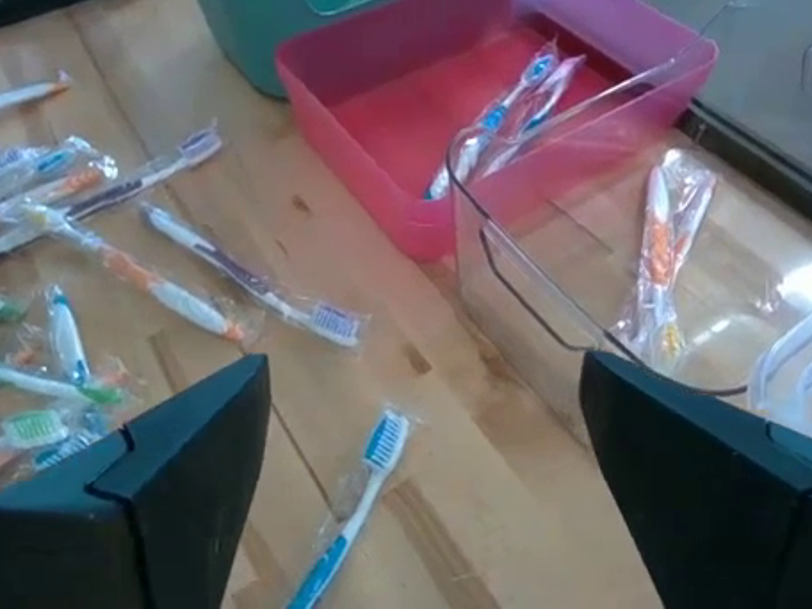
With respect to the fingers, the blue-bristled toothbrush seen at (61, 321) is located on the left.
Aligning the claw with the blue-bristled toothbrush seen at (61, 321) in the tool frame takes 203 mm to the left and 86 mm down.
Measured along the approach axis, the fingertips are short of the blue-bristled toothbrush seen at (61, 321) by 218 mm.
